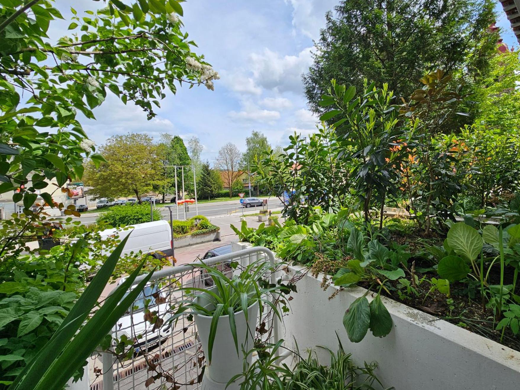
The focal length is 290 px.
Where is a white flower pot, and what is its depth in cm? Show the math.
Location: (226, 343)
Endpoints: (213, 381), (254, 302)
Apparent size = sqrt((254 - 213)^2 + (381 - 302)^2) = 89 px
Actual size ≈ 43.3 cm
Distance from the camera = focal length * actual size / apparent size = 290 * 43.3 / 89 = 141.1 cm
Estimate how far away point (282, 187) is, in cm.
269.2
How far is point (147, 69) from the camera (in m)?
1.907
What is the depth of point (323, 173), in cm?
261.0
